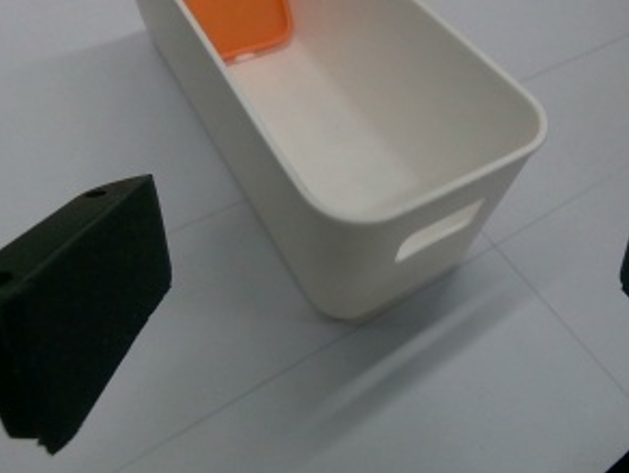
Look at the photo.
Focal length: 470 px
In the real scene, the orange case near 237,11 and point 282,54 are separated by 38 millimeters, point to point.
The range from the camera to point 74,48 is 325 millimeters.
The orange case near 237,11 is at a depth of 310 millimeters.
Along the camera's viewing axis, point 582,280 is 229 millimeters out.
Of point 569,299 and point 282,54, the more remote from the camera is point 282,54.
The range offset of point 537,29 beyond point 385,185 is 84 millimeters.
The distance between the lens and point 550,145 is 280 millimeters.
